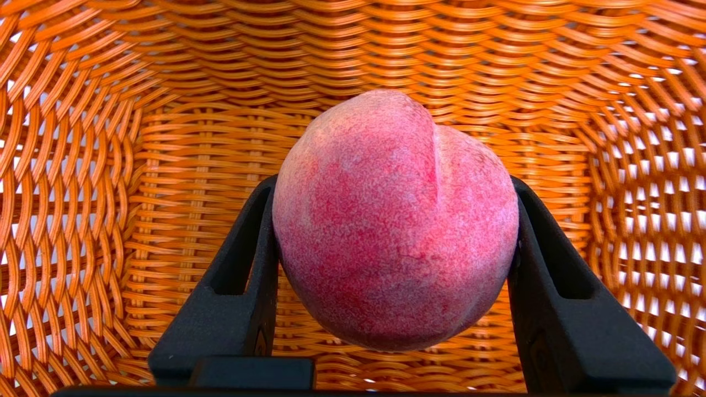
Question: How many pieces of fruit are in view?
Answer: There is one piece of fruit in view.

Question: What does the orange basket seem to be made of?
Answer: It seems to be made of woven wicker or plastic strands.

Question: Find the depth of pixel [164, 366]. Tell me briefly.
Answer: Looks like 6.4 centimetres.

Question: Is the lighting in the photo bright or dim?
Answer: Bright and clear

Question: Range to pixel [210, 250]? Answer in a sentence.
Answer: That's 17.3 centimetres.

Question: Estimate, in the real 3D scene, the distance from pixel [636, 102] to the orange wicker basket near [83, 165]. Tell me briefly.
Answer: roughly 23.9 centimetres

